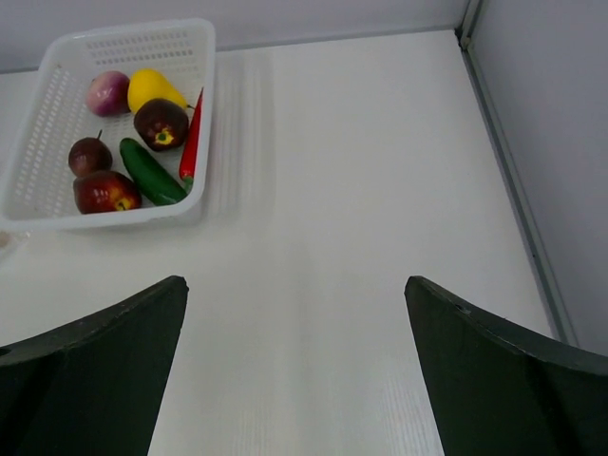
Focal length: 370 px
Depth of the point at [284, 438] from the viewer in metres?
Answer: 0.404
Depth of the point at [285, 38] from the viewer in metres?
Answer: 0.687
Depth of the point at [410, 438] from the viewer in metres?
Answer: 0.394
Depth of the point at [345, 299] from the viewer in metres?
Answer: 0.465
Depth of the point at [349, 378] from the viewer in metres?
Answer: 0.425
